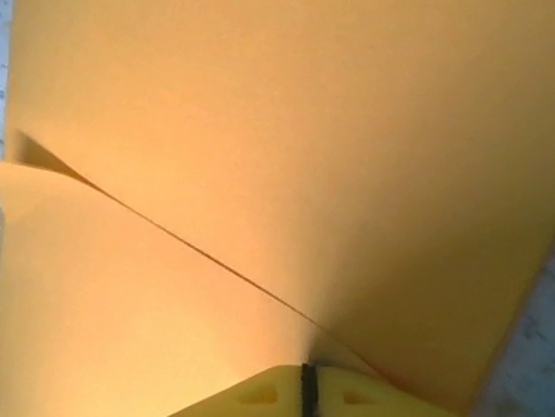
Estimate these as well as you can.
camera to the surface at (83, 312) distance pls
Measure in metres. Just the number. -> 0.123
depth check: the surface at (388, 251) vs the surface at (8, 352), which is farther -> surface at (8, 352)
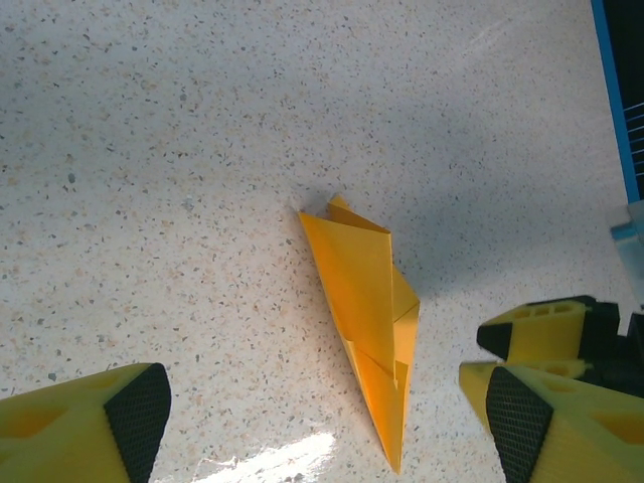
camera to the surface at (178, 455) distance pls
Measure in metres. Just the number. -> 0.223
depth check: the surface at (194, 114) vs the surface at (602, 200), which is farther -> surface at (602, 200)
